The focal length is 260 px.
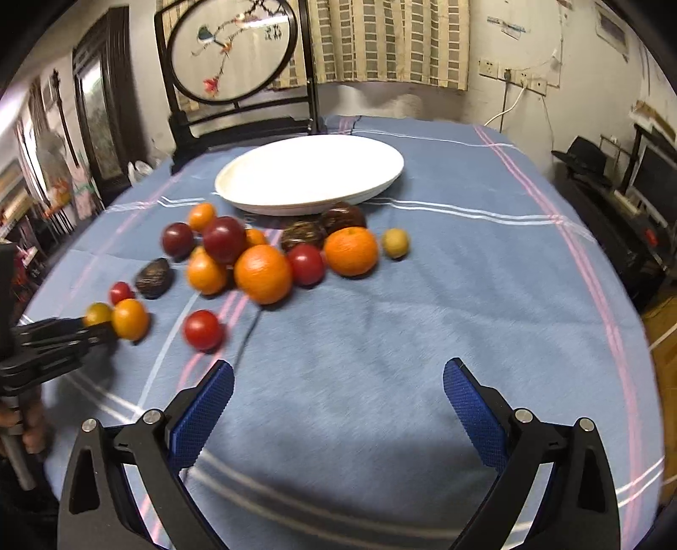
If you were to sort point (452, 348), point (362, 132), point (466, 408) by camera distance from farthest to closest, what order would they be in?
point (362, 132), point (452, 348), point (466, 408)

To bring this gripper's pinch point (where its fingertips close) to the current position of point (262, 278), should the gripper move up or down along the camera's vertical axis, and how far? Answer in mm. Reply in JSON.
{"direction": "up", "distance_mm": 43}

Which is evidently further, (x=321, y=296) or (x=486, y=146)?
(x=486, y=146)

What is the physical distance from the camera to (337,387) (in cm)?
15.5

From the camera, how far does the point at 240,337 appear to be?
0.18 meters

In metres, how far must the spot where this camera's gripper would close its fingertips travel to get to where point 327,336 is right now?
0.05

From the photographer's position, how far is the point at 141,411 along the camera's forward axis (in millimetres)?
138

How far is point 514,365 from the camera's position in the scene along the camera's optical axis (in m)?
0.15

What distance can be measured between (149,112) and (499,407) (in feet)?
6.34

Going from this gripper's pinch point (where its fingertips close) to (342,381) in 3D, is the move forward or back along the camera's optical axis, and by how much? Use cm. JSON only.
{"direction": "forward", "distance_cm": 2.8}

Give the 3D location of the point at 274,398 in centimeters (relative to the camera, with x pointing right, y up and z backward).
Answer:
(-4.1, -7.0, -15.1)

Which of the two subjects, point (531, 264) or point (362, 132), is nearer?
point (531, 264)

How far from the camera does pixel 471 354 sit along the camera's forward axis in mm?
160

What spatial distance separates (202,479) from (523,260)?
32.3 cm

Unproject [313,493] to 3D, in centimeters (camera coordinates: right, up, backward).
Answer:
(-1.5, -11.3, -11.0)

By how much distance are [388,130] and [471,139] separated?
0.649ft

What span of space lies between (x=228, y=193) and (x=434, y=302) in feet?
0.93

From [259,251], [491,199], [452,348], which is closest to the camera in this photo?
[452,348]

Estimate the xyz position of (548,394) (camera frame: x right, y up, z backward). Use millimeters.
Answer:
(146, -75, -128)

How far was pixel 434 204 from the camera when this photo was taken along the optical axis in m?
0.29

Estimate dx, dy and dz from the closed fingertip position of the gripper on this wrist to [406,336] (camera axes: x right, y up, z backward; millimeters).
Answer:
(45, 2, -47)

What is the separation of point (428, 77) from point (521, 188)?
74.3 centimetres

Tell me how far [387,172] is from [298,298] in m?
0.22

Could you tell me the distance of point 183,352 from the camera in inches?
6.89

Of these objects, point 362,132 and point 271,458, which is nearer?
point 271,458

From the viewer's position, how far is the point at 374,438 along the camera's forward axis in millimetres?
131

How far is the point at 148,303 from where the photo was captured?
21.5 cm
